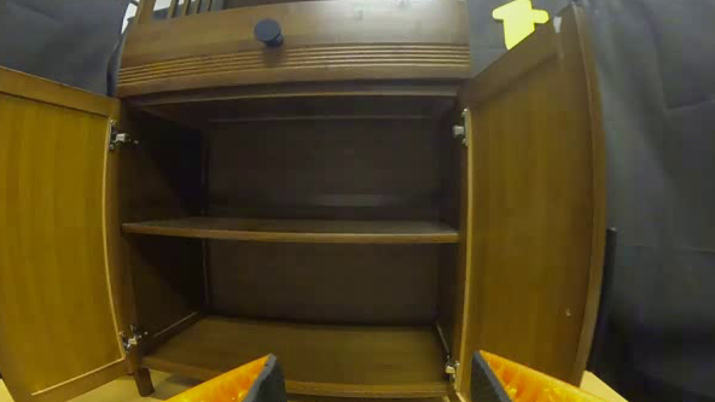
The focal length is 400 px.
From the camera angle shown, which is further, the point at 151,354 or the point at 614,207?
the point at 614,207

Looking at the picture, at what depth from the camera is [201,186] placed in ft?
2.601

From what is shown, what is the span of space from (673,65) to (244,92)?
3.098 ft

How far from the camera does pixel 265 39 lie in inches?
18.14

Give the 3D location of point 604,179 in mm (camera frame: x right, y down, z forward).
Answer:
(164, -15, 220)

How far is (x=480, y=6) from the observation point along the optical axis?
3.695 feet

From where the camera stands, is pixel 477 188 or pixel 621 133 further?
pixel 621 133

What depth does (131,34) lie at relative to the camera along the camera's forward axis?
507 millimetres

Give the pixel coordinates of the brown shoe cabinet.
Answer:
(294, 227)

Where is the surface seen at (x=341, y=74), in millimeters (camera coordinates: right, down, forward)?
(-23, -189, 486)

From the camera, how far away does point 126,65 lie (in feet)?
1.655

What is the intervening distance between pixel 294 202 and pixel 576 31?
2.174ft

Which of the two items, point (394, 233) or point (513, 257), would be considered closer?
point (513, 257)

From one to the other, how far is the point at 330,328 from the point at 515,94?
0.654 m

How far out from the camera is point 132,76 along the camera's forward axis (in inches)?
19.77

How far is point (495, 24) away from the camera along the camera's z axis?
1.113 m

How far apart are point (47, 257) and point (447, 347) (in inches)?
25.25

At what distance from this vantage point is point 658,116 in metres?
0.704

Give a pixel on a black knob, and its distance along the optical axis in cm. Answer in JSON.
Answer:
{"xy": [268, 30], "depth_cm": 45.9}
